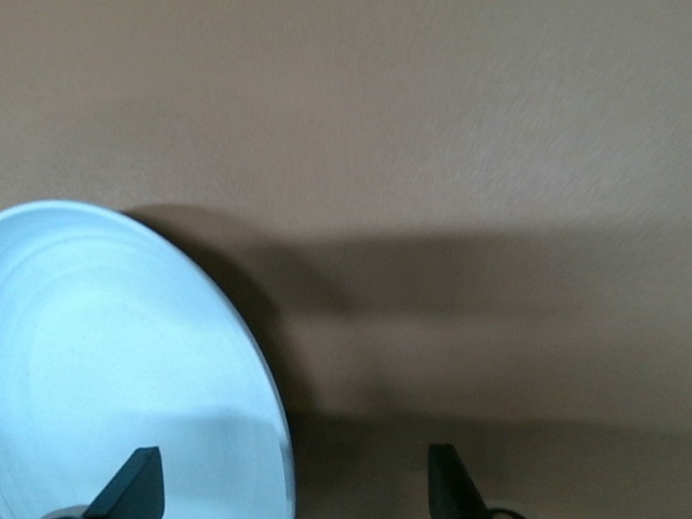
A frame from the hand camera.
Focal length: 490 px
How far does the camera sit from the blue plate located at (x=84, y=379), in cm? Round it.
22
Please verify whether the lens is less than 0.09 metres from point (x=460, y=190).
no
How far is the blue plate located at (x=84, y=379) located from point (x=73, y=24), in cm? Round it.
16
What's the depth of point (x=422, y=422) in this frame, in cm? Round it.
18
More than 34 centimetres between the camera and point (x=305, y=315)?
no
